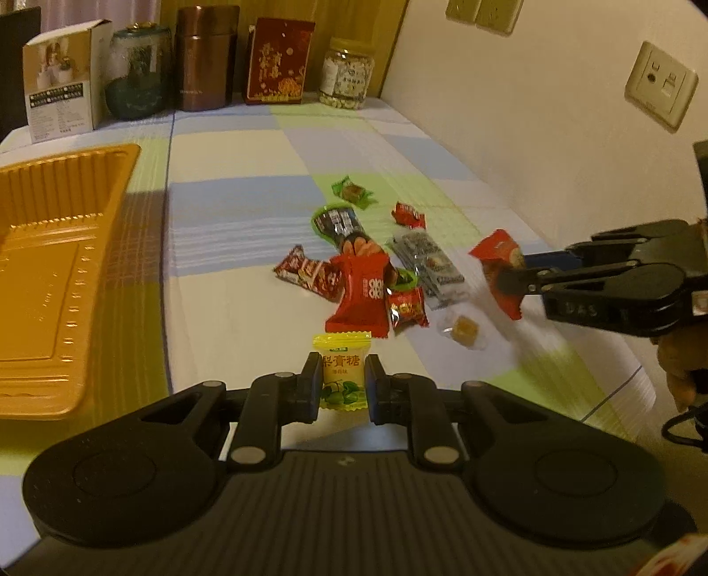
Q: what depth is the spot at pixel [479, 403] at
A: 8.0 cm.
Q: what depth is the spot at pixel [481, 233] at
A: 38.1 cm.
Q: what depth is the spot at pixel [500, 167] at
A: 46.4 cm.
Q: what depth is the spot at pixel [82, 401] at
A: 10.4 cm.
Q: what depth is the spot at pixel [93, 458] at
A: 4.7 cm.
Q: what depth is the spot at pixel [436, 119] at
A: 57.1 cm.
